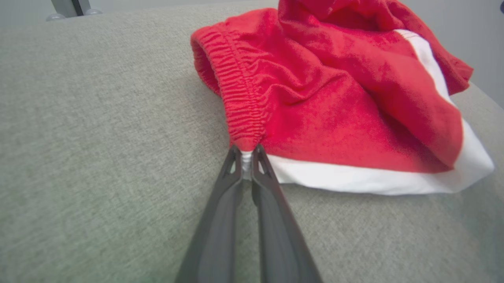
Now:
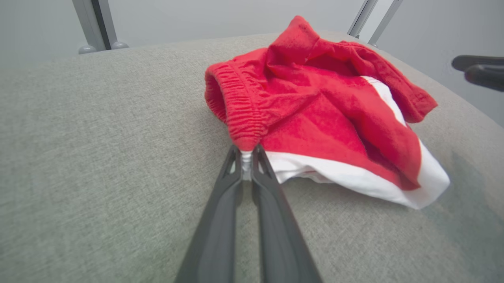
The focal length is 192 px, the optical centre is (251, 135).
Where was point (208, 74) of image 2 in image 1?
[192, 43]
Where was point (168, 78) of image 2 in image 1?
[145, 51]
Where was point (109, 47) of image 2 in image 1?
[83, 16]
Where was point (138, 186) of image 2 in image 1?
[105, 195]
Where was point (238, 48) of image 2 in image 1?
[231, 15]
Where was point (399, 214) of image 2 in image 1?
[416, 213]
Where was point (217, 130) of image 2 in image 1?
[207, 117]
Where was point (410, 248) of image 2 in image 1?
[428, 252]
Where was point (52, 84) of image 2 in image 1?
[0, 61]
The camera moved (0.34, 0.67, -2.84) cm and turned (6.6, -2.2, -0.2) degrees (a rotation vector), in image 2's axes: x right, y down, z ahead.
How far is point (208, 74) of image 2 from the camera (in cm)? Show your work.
Match in image 1: (192, 43)
Lens distortion: small
With the camera's turn undone = (192, 43) rotated by (-6.6, 2.2, 0.2) degrees = (203, 70)
Shift in x = 203 − 208 = -5 px, too small to triangulate
Depth by eye ≈ 12.7 cm
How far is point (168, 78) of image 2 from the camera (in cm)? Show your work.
Match in image 1: (145, 51)
Lens distortion: small
With the camera's turn undone = (145, 51) rotated by (-6.6, 2.2, 0.2) degrees = (159, 77)
Shift in x = 159 − 168 = -9 px, too small to triangulate
Depth by eye ≈ 19.3 cm
